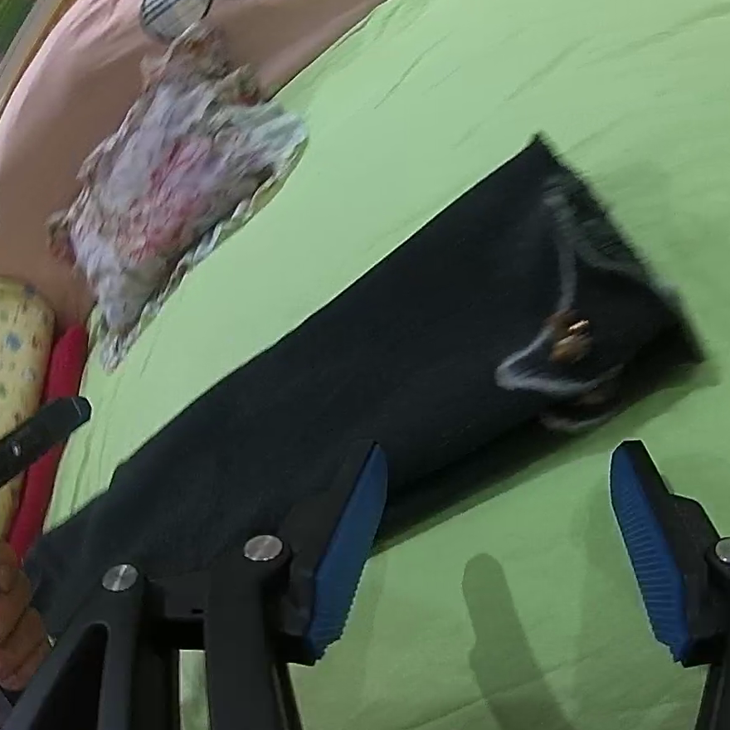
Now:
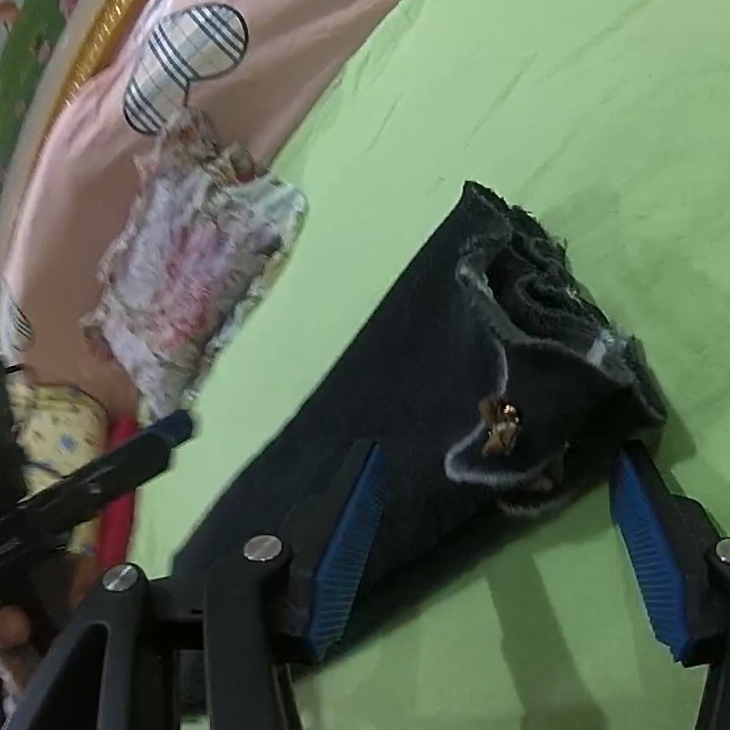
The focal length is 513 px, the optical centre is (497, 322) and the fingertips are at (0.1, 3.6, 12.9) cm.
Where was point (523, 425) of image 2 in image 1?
[594, 338]
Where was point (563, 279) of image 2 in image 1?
[619, 231]
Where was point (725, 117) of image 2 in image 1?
out of view
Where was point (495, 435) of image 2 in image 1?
[564, 346]
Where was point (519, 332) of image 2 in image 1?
[600, 258]
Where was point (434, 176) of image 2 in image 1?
[461, 131]
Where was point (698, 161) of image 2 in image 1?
out of view
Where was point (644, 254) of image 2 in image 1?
[690, 226]
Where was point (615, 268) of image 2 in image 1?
[662, 233]
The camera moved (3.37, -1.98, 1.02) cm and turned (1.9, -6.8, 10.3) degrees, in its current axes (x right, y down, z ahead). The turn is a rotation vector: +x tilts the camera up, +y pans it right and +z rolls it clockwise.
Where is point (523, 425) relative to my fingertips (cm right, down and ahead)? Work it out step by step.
Match in image 1: (594, 338)
Lens distortion: small
Without the rotation = (594, 338) rotated by (-1.9, 6.8, -10.3) degrees = (662, 332)
Shift in x = 662 - 523 = 139 px
Pixels from centre = 662 - 497 = 165 px
Depth = (focal length × move right - pixels from centre × move ahead) / shift = (513 × 3.37 - 165 × 1.02) / 139 = (1728.81 - 168.3) / 139 = 1560.51 / 139 = 11.2 cm
Right of the camera = (x - centre x) × depth / focal length = (523 - 497) × 11.2 / 513 = 0.6 cm
Down from the camera = (y - centre y) × depth / focal length = (425 - 322) × 11.2 / 513 = 2.2 cm
From the fingertips = (right, down, depth) - fingertips = (0.6, 2.2, 11.2) - (0.1, 3.6, 12.9) = (0.5, -1.4, -1.7) cm
Between the fingers? maybe
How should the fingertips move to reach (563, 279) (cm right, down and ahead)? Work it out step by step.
Match in image 1: (619, 231)
Lens distortion: small
Without the rotation = (619, 231) rotated by (-1.9, 6.8, -10.3) degrees = (667, 219)
Shift in x = 667 - 563 = 104 px
Pixels from centre = 667 - 497 = 170 px
Depth = (focal length × move right - pixels from centre × move ahead) / shift = (513 × 3.37 - 170 × 1.02) / 104 = (1728.81 - 173.4) / 104 = 1555.41 / 104 = 15.0 cm
Right of the camera = (x - centre x) × depth / focal length = (563 - 497) × 15.0 / 513 = 1.9 cm
Down from the camera = (y - centre y) × depth / focal length = (279 - 322) × 15.0 / 513 = -1.3 cm
From the fingertips = (right, down, depth) - fingertips = (1.9, -1.3, 15.0) - (0.1, 3.6, 12.9) = (1.8, -4.9, 2.1) cm
Between the fingers? no
